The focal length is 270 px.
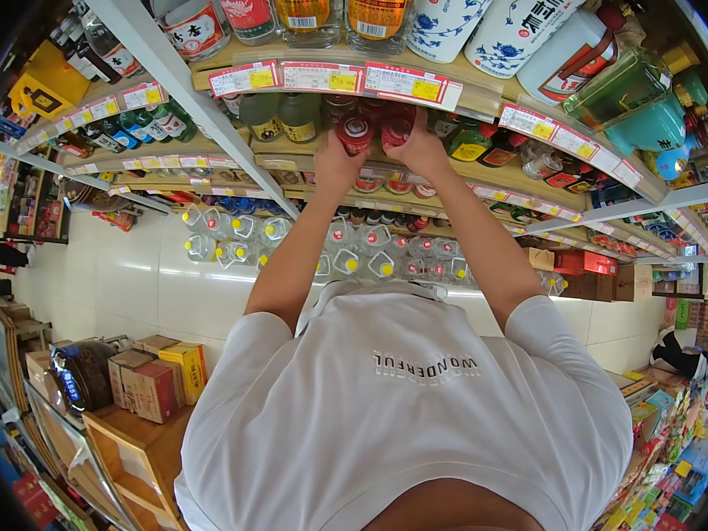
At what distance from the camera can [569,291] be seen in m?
1.519

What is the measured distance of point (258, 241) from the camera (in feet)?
4.378

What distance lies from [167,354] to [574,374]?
5.845ft

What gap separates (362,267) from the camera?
141.4cm

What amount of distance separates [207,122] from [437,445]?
1.611 ft

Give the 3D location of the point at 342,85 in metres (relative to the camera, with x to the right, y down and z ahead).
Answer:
(-0.015, -0.206, 0.261)

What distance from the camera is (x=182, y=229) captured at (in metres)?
1.590

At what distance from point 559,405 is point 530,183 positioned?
0.563 m

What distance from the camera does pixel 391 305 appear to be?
1.301 ft

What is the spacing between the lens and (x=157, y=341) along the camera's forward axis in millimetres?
1342

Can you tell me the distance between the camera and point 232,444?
6.33 inches

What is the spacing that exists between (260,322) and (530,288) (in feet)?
1.281

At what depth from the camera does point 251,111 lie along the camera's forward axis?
0.424 meters

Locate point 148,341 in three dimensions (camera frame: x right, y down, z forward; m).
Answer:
(-1.300, 0.472, 1.306)

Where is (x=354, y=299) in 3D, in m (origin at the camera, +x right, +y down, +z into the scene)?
(0.001, 0.053, 0.423)

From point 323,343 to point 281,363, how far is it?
0.052 metres

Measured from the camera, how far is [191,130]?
20.48 inches

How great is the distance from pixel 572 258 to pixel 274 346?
1.520 metres
